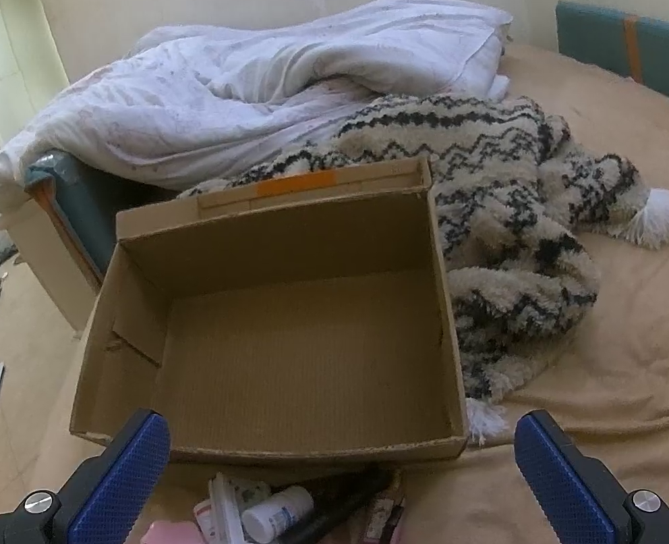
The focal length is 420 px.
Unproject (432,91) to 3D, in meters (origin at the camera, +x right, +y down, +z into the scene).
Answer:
(0.187, -0.351, 0.736)

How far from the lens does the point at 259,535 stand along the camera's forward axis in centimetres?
22.9

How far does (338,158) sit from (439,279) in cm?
31.7

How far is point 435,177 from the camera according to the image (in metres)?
0.491

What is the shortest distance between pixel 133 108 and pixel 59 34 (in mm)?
1445

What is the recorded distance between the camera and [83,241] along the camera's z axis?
621 millimetres

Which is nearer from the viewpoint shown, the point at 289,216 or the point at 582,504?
the point at 582,504

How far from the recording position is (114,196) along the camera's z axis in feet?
2.310

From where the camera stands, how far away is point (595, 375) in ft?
0.967

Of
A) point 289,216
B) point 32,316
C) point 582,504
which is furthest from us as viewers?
point 32,316

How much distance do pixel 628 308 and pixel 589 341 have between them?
0.065 m

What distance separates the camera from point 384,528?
239 millimetres

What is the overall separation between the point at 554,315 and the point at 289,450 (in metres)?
0.241

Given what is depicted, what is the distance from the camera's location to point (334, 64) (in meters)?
0.728

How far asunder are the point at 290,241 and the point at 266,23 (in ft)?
5.152

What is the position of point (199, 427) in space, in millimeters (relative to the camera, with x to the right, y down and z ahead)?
(-122, 138, 341)

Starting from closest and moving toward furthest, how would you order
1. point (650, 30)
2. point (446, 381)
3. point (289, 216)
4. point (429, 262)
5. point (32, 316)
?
1. point (446, 381)
2. point (289, 216)
3. point (429, 262)
4. point (650, 30)
5. point (32, 316)

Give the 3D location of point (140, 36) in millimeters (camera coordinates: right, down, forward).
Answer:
(-838, -1030, 1448)

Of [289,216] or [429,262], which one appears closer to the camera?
[289,216]

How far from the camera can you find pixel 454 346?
0.234m

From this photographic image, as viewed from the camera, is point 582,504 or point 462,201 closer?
point 582,504

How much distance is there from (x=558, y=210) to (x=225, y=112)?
570 mm

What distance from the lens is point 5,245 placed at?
2.263 meters
